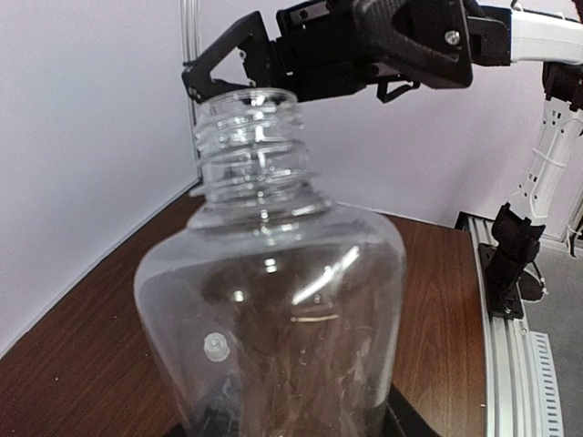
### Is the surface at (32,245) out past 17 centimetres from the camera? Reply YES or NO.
YES.

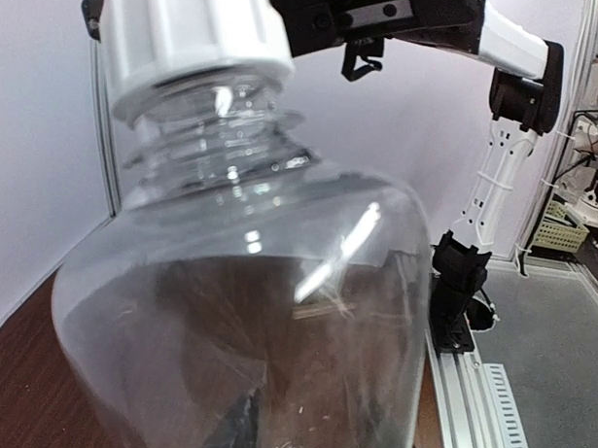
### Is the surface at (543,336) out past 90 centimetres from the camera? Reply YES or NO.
NO.

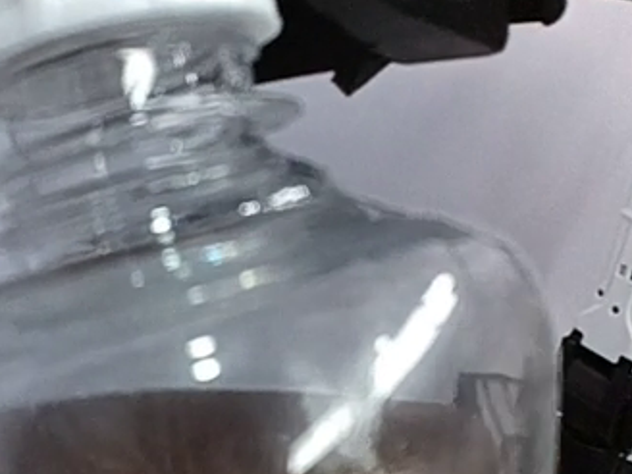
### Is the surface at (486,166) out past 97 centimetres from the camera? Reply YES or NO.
NO.

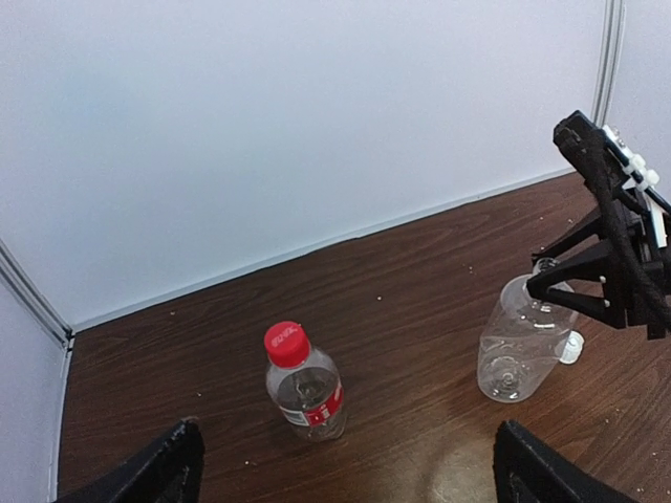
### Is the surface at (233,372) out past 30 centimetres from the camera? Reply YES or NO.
YES.

